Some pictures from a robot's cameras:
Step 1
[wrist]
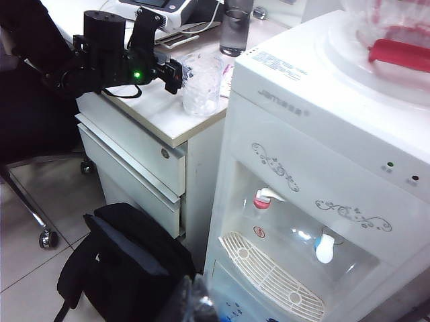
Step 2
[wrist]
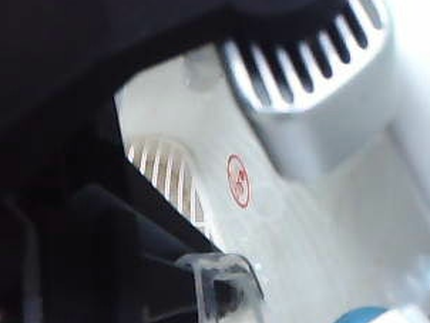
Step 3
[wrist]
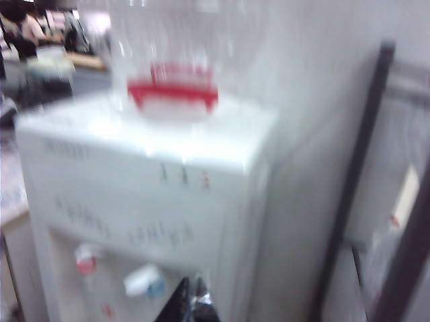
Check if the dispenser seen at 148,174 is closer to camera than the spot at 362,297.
Yes
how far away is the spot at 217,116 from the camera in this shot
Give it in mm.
417
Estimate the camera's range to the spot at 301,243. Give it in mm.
658
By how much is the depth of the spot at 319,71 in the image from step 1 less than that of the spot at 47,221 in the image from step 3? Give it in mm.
61
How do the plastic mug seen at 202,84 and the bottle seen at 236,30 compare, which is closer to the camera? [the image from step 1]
plastic mug
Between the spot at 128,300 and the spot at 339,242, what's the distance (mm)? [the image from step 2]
126
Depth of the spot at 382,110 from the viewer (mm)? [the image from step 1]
315
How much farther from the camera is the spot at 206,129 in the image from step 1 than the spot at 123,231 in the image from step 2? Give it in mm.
492
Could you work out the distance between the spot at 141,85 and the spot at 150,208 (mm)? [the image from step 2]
190
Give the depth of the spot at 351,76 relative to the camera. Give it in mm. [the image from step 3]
520
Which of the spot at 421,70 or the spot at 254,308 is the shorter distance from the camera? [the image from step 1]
spot at 421,70
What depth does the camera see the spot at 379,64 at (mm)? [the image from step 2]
83
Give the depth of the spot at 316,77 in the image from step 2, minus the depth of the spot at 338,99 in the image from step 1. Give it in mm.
-241
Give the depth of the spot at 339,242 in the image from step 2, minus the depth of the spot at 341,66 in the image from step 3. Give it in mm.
-281
